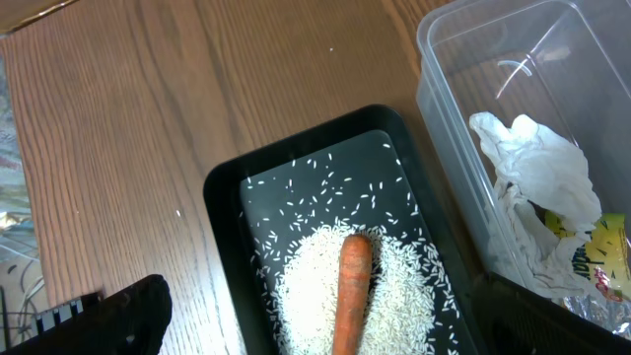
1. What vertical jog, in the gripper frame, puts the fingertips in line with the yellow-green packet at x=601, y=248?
down by 90 millimeters
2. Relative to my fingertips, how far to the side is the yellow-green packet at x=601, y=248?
right by 229 millimeters
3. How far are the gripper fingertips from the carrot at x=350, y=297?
187 millimeters
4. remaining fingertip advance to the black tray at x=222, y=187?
198 millimeters
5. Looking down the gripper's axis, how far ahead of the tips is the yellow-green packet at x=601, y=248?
134 millimeters
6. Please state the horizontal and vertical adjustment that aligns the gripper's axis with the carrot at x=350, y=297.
right by 28 millimeters / down by 135 millimeters
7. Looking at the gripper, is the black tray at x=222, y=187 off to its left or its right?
left
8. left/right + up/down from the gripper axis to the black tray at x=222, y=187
left by 91 millimeters / down by 70 millimeters
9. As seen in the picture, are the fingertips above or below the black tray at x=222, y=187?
below
